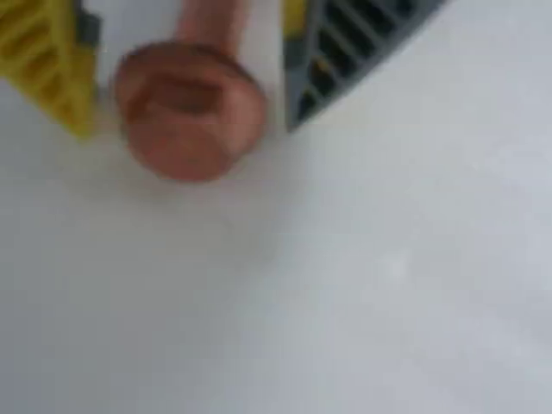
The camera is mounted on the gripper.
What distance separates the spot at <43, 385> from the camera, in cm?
15.6 cm
